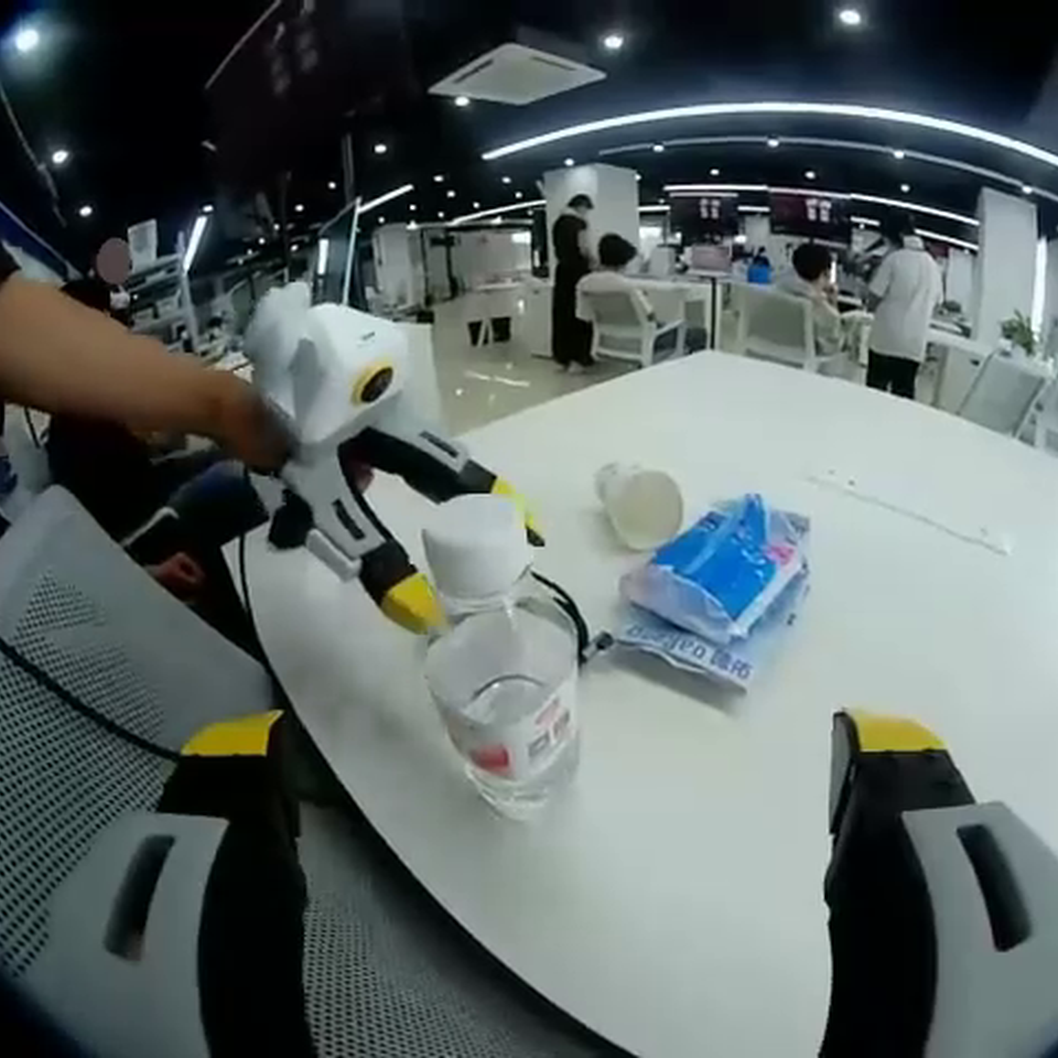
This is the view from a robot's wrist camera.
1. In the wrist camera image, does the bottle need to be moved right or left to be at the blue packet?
Right.
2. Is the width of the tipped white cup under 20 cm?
Yes.
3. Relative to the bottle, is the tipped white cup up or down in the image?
Up.
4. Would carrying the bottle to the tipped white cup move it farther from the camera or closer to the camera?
Farther.
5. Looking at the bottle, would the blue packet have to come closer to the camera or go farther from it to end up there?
Closer.
